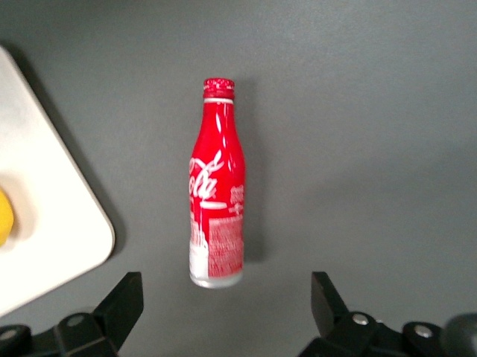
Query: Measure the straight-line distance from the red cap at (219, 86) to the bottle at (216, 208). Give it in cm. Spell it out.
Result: Ten centimetres
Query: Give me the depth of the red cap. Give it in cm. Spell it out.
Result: Twenty-five centimetres
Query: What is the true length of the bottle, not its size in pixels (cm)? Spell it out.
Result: Eighteen centimetres
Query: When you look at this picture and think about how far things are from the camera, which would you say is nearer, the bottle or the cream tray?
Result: The bottle
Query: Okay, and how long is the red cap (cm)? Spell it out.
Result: Three centimetres
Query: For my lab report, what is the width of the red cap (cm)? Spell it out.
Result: Two centimetres
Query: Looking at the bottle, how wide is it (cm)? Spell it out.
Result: Five centimetres
